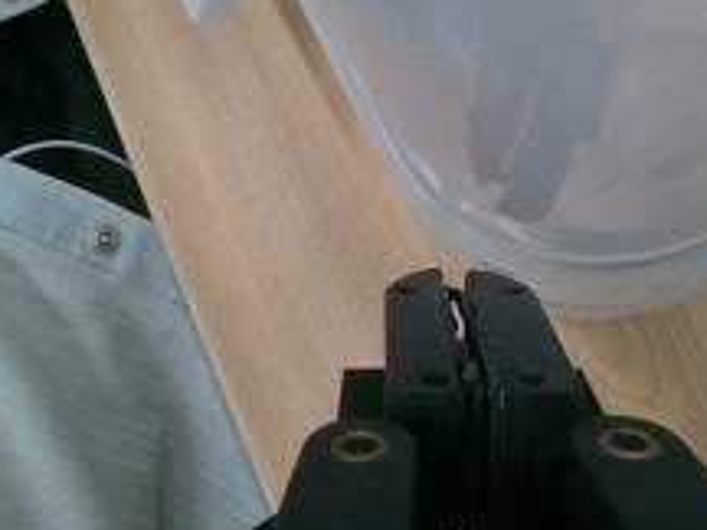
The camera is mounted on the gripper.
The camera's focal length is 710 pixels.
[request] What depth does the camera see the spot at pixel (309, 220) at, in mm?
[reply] 235
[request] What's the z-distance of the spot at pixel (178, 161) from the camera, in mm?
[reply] 255
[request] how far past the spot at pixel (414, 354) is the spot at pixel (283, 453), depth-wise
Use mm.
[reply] 138
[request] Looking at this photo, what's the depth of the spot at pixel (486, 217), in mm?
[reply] 214
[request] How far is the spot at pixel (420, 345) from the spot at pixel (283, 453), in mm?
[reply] 147
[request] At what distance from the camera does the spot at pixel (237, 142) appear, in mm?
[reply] 249
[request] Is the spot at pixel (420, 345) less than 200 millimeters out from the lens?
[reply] yes
